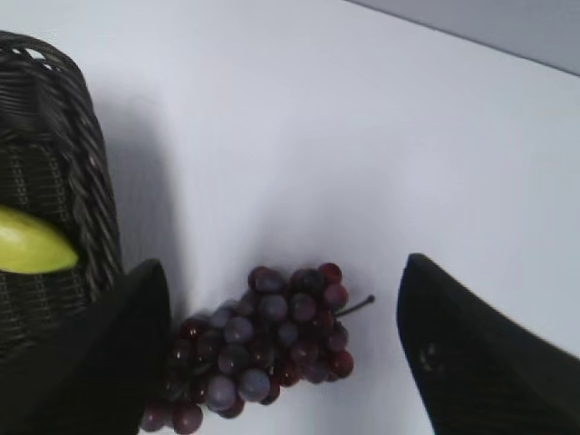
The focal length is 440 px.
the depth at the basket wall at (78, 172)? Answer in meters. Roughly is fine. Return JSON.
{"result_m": 0.23}
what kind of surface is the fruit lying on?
It's a plain, pale flat surface, white to light grey.
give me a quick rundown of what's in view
A bunch of dark red grapes lies on a pale surface, with dark gripper fingers on either side at the bottom of the frame. On the left is part of a dark woven basket with something yellow-green inside.
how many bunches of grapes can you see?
There is one bunch of grapes.
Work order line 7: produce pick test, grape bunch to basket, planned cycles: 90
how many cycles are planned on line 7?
Line 7 has 90 cycles planned.
